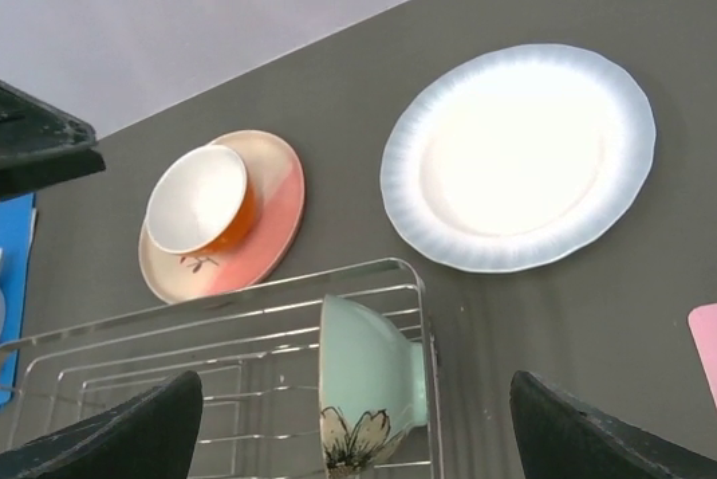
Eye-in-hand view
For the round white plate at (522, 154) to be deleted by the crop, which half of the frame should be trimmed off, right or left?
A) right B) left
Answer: A) right
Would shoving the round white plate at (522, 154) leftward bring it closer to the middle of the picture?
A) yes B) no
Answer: A) yes
